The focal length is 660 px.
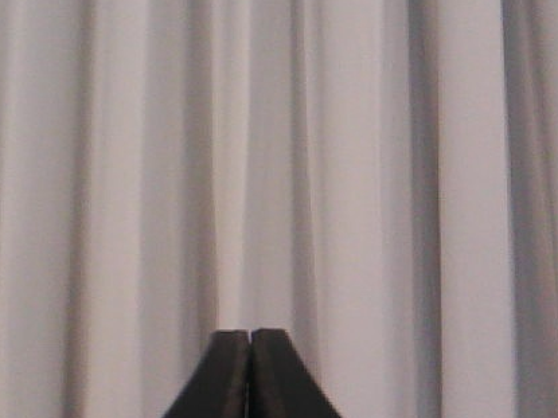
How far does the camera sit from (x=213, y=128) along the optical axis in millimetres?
697

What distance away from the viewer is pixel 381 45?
2.182 feet

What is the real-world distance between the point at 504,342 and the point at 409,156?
0.671 ft

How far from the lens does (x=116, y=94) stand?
67.4cm

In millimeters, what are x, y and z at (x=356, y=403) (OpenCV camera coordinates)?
(77, 194, 662)

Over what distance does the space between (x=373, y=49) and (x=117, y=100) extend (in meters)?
0.263

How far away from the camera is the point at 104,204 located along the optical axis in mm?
667

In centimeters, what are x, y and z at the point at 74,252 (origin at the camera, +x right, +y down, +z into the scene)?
(-21.3, 4.5, 68.3)

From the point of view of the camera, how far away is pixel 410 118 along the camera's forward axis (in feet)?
2.250

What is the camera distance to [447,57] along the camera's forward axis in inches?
26.60

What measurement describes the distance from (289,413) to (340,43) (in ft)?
2.068

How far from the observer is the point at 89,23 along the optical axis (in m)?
0.699

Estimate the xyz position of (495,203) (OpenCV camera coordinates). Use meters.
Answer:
(0.212, -0.005, 0.664)

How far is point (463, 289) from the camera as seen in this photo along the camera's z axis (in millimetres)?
666

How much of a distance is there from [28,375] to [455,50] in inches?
21.04

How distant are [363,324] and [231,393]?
588 mm

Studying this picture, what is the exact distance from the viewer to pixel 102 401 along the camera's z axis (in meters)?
0.655

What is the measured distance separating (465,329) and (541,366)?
0.304 feet
